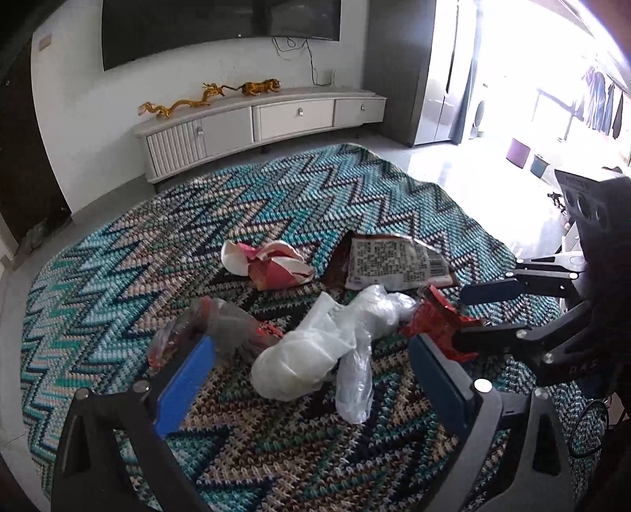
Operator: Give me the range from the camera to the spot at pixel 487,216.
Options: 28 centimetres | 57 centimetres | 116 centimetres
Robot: 116 centimetres
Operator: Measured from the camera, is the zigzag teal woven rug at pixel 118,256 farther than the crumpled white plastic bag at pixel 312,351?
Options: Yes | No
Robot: Yes
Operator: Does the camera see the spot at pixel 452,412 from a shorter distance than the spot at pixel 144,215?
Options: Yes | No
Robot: Yes
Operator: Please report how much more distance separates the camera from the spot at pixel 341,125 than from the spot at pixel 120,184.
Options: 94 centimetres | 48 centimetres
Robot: 48 centimetres
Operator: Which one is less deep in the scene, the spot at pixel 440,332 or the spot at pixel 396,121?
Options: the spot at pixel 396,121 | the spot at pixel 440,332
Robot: the spot at pixel 440,332
